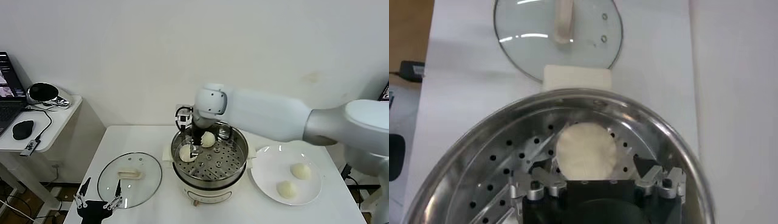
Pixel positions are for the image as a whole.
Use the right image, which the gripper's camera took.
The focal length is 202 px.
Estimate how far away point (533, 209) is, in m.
0.13
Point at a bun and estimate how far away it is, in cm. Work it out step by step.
Position in the image: (586, 150)
Edge pixels: (555, 151), (617, 151)
Span in pixels = 617 - 555 = 62 px
Physical span ~ 6.9 cm
Depth = focal length * physical span / span in pixels = 202 * 6.9 / 62 = 22.5 cm
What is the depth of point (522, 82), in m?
0.40
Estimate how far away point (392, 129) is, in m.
0.76
